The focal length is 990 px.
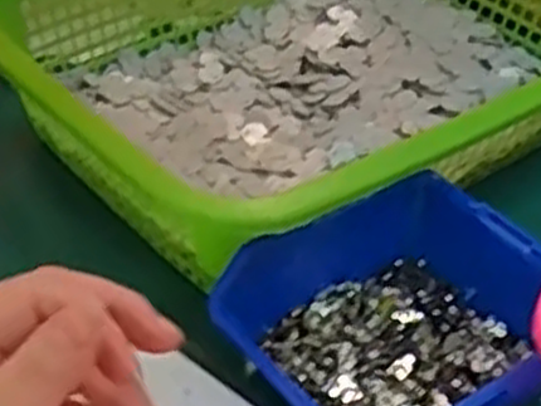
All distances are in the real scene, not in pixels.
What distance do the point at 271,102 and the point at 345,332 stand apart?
0.647 ft

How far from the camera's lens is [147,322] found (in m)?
0.314

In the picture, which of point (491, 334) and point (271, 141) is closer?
point (491, 334)

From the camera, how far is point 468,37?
0.639 metres

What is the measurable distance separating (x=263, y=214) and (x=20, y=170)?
0.225 metres

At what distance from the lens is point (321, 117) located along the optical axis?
1.957 ft

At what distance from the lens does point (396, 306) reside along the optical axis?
0.475 metres

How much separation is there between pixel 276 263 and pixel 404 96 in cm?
18.8

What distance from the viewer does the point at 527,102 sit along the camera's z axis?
0.485 metres

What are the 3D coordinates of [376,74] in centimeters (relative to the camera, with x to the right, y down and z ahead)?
(6.6, -8.0, 61.5)

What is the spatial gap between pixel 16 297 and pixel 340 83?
0.354m

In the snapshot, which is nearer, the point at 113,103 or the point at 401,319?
the point at 401,319

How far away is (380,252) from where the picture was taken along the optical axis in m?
0.487

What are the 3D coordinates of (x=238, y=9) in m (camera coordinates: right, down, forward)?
(-0.022, -0.131, 0.667)

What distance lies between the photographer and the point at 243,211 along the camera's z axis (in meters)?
0.420

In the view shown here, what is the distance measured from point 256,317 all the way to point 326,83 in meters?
0.209

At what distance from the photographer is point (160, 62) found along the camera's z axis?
2.047ft

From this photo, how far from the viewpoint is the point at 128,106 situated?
57.4cm

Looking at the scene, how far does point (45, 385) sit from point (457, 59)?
0.408 metres

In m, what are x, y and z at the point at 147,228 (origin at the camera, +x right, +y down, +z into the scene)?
(-0.062, 0.013, 0.493)

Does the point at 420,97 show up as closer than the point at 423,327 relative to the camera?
No
